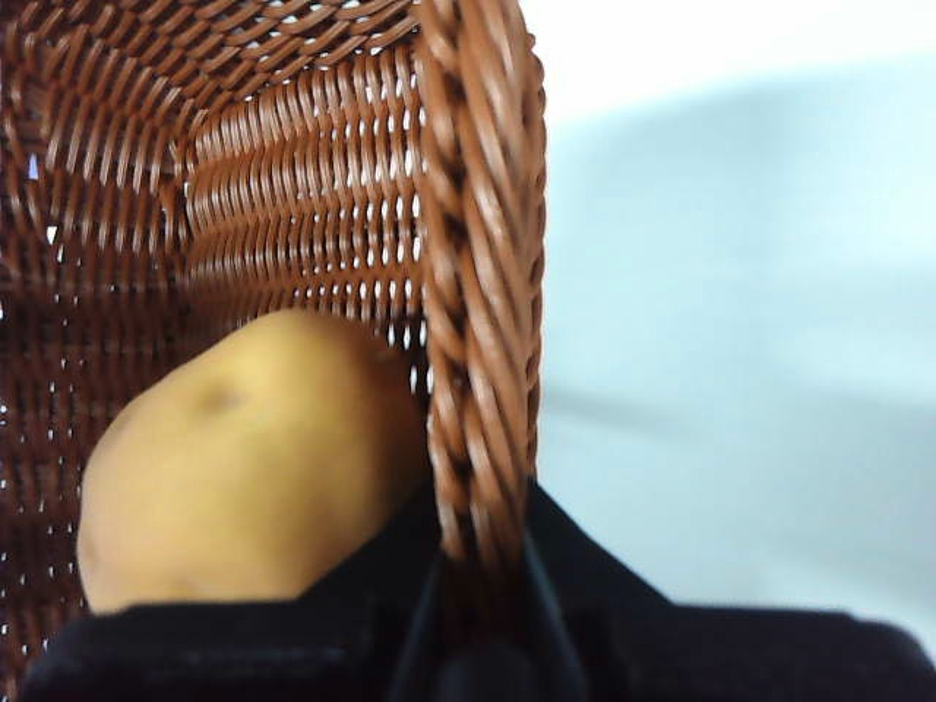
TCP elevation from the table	0.175 metres
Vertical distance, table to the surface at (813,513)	0.000 metres
